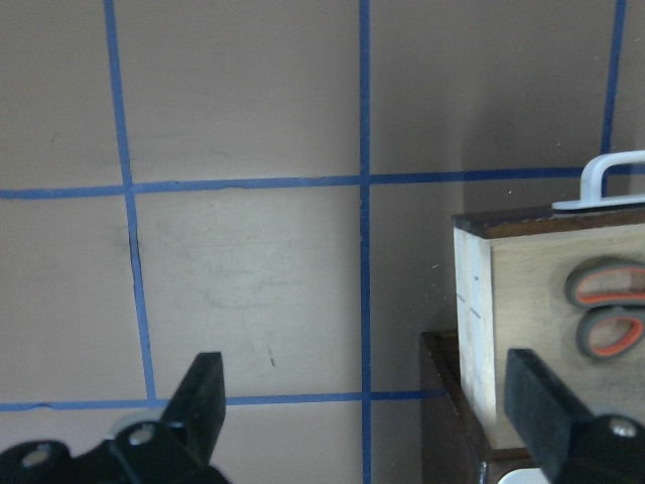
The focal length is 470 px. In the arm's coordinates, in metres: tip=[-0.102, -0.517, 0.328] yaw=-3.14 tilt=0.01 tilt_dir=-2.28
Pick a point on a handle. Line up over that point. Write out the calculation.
Handle: at (592, 199)
Going straight down, the gripper lands at: (347, 214)
Offset right in the image ≈ 0.171 m
Offset up in the image ≈ 0.030 m
Image right, in the arm's axes = (cos(yaw), sin(yaw)) = (cos(-3.14), sin(-3.14)) = (-1.000, -0.002)
Image up, in the arm's axes = (-sin(yaw), cos(yaw)) = (0.002, -1.000)
Move = offset right * image right + offset up * image up = 0.171 * (-1.000, -0.002) + 0.030 * (0.002, -1.000) = (-0.171, -0.030) m
Goal = tip + move = (-0.102, -0.517) + (-0.171, -0.030) = (-0.273, -0.547) m
Distance to move = sqrt((-0.171)^2 + (-0.030)^2) = 0.174 m
Lined up to begin with (within 0.02 m)? 0.174 >= 0.02, so no
